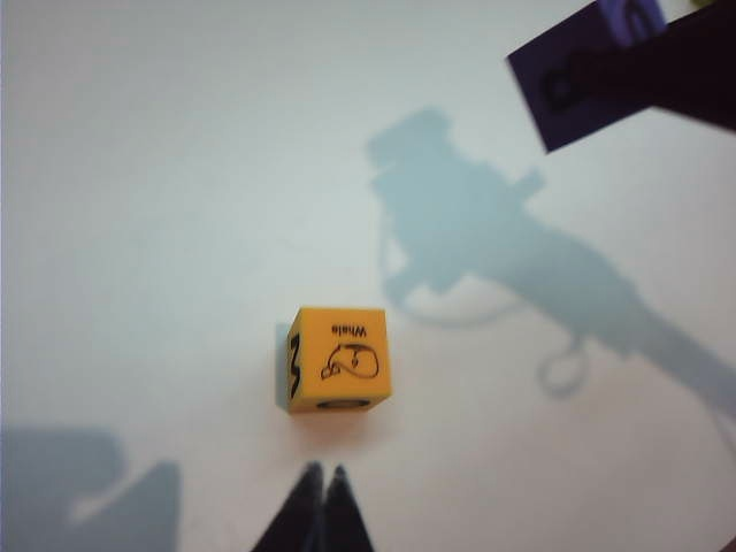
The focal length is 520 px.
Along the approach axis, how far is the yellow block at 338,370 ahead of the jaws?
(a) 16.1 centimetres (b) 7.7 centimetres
(a)
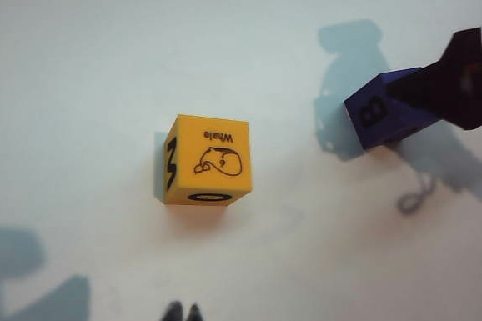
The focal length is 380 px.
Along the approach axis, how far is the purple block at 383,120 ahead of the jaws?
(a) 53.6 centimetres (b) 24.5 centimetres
(b)
